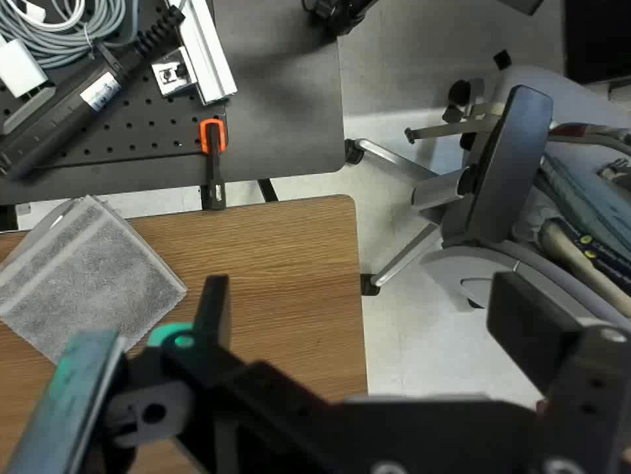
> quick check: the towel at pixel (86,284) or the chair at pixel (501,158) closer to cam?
It looks like the towel is nearer.
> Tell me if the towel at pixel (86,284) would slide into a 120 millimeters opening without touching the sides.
Nope
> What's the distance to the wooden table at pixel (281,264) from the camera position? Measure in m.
It's about 0.653 meters away.
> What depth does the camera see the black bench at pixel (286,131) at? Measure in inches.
It's 24.9 inches away.
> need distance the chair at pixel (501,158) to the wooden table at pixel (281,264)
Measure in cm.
My estimate is 42.9 centimeters.
